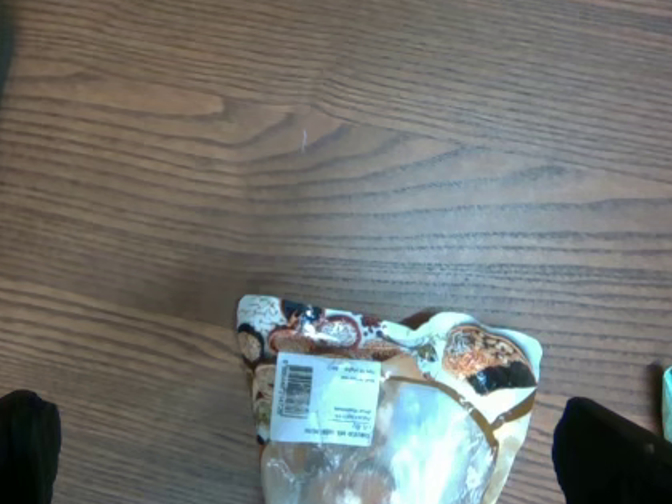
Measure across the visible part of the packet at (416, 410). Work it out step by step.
Real size ~ 13.6 cm
Edge pixels: (253, 410), (530, 410)
Size in the image = 530 - 253 = 277 px
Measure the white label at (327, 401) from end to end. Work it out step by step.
Real size ~ 4.7 cm
Edge pixels: (275, 396), (377, 406)
Size in the image = sqrt((377 - 275)**2 + (406 - 396)**2) = 102 px
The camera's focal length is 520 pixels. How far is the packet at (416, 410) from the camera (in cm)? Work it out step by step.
Distance from the camera = focal length * real size / size in the image = 520 * 13.6 / 277 = 25.5 cm
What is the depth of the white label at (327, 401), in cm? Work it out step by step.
Distance from the camera = focal length * real size / size in the image = 520 * 4.7 / 102 = 24.0 cm
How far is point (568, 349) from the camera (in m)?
0.267
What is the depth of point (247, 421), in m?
0.273
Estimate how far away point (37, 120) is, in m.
0.289
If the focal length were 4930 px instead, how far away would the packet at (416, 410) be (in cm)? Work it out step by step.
Distance from the camera = focal length * real size / size in the image = 4930 * 13.6 / 277 = 242.1 cm
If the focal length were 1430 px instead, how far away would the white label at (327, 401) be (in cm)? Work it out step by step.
Distance from the camera = focal length * real size / size in the image = 1430 * 4.7 / 102 = 65.9 cm
